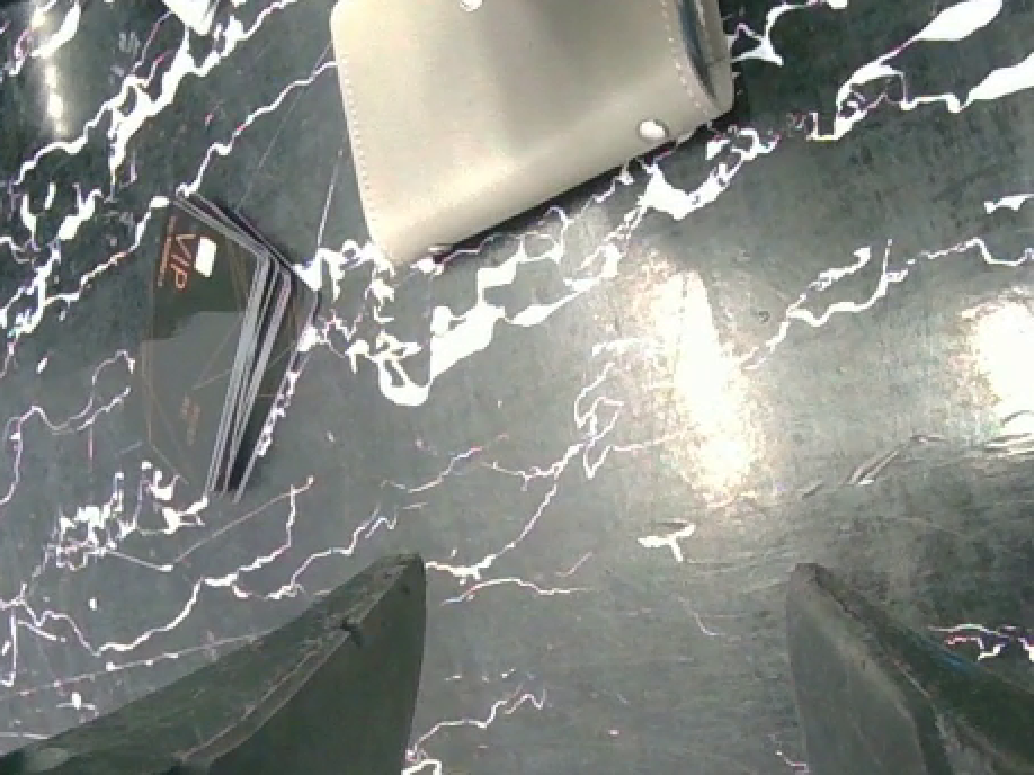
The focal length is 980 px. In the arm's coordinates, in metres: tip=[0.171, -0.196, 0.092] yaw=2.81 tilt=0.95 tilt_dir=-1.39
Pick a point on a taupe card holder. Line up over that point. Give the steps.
Taupe card holder: at (530, 39)
Where the gripper would land: (808, 518)
Gap right in the image ≈ -0.064 m
Gap up in the image ≈ 0.110 m
Image right, in the arm's axes = (cos(yaw), sin(yaw)) = (cos(2.81), sin(2.81)) = (-0.946, 0.326)
Image up, in the arm's axes = (-sin(yaw), cos(yaw)) = (-0.326, -0.946)
Move = gap right * image right + gap up * image up = -0.064 * (-0.946, 0.326) + 0.110 * (-0.326, -0.946) = (0.025, -0.125) m
Target = tip + move = (0.171, -0.196) + (0.025, -0.125) = (0.196, -0.321) m
Distance to move = sqrt(0.025^2 + (-0.125)^2) = 0.127 m
Lined up already (within 0.02 m)? 0.127 >= 0.02, so no
